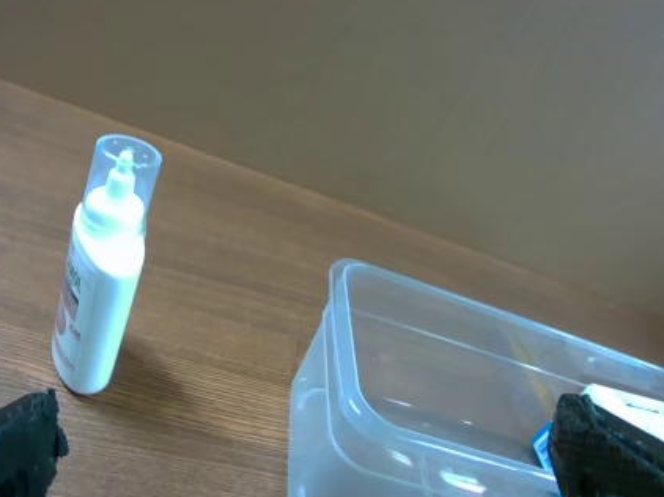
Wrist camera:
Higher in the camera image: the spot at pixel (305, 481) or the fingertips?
the fingertips

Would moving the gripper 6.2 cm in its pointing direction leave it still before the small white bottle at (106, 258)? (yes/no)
yes

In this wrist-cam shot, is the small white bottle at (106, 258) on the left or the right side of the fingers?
left

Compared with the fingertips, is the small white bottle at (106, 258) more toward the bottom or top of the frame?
top

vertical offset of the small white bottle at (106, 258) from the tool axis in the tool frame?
4.0 cm down

